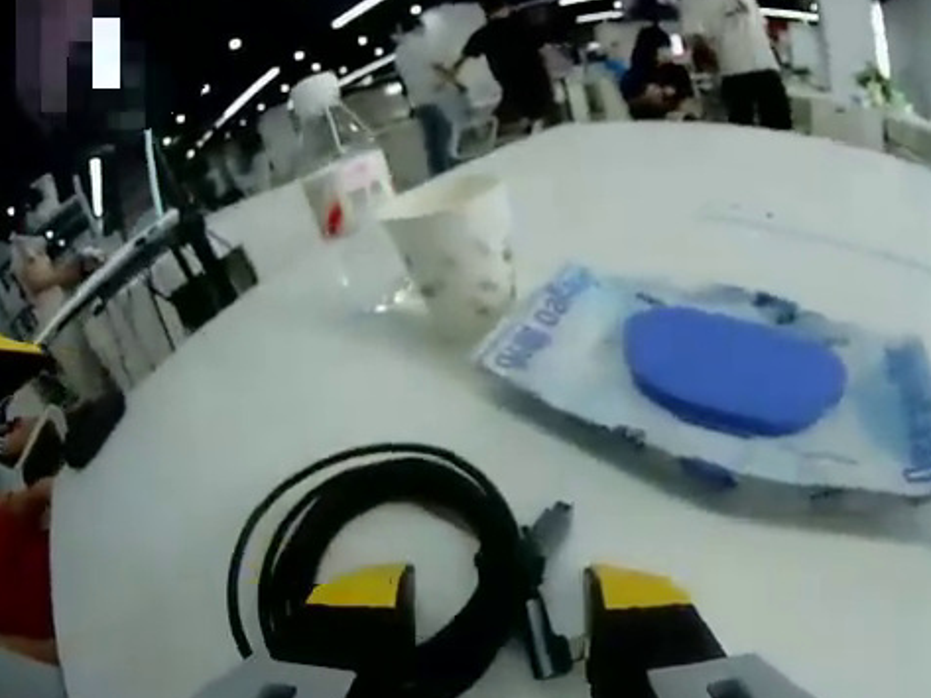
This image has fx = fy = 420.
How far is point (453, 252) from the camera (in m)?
0.198
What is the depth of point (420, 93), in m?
2.633
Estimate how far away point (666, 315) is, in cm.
19.1
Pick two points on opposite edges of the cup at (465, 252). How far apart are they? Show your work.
True size ≈ 5.8 cm
Edge pixels: (413, 280), (511, 228)
Size in the image = √((511 − 413)² + (280 − 228)²) = 111 px
